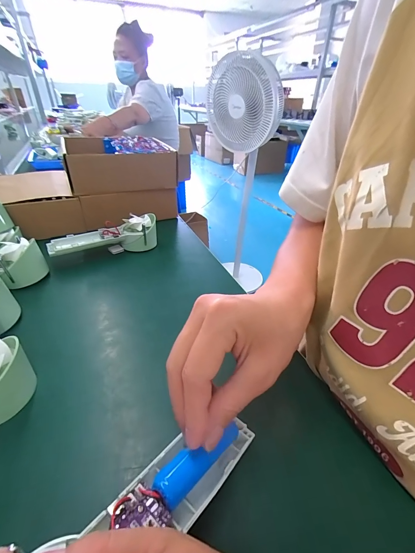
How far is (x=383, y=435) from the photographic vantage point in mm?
189

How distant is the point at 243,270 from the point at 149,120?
1061 millimetres

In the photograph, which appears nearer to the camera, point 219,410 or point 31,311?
point 219,410

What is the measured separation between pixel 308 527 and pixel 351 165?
0.843 ft

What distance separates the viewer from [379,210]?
0.178 m

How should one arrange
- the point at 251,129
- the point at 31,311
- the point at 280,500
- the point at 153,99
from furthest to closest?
the point at 153,99
the point at 251,129
the point at 31,311
the point at 280,500

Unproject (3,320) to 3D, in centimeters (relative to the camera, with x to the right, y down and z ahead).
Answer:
(-22.3, 4.8, 28.9)

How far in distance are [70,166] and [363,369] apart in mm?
502

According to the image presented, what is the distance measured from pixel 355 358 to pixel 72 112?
111.61 inches

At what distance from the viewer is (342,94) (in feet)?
0.783

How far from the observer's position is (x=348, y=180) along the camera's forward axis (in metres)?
0.207

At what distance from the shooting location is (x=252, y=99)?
1.063 metres

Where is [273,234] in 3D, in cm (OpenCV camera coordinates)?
(69.1, -43.7, 276.6)

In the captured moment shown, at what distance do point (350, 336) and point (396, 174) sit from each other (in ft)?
0.388

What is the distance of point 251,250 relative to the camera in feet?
8.487

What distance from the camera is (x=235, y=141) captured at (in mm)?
1166

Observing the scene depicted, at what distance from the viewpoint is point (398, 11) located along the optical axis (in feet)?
0.534

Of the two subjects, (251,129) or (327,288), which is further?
(251,129)

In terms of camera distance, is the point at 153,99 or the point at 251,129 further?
the point at 153,99

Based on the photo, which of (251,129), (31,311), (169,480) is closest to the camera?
(169,480)

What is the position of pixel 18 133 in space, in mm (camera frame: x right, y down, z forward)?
(-1409, -1070, 1983)

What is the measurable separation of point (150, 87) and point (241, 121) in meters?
0.799

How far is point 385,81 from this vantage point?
0.172 metres
